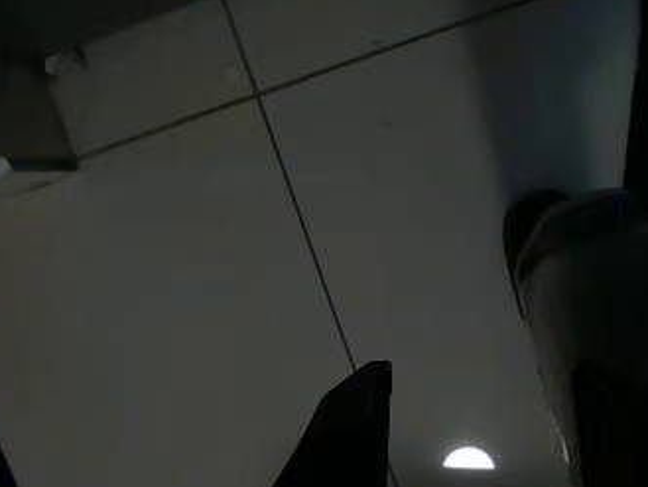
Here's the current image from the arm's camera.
- what is distance of the surface at x=491, y=52 to the camera
Give it in meters.
- About 0.590 m
- Calculate the distance from the surface at x=48, y=478 to the surface at x=398, y=154. Give it in meters.
- About 0.395 m
- What's the distance to the surface at x=302, y=121 from the camera position? Give it in meters.
- About 0.618 m
- What's the distance from my viewpoint to the surface at x=16, y=387? Give it in meters.
- About 0.672 m
- distance camera the surface at x=48, y=478
Give it in meters.
- About 0.678 m
